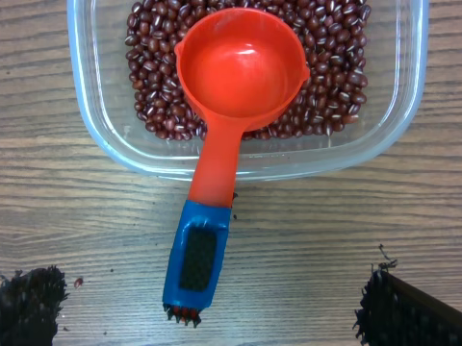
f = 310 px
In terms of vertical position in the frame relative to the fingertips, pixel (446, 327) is further down.
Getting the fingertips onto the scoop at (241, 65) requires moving 13 mm right, 53 mm up and 109 mm forward.
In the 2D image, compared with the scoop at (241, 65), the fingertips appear lower.
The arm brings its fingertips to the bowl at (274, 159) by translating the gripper 28 mm right, 13 mm up and 70 mm forward.
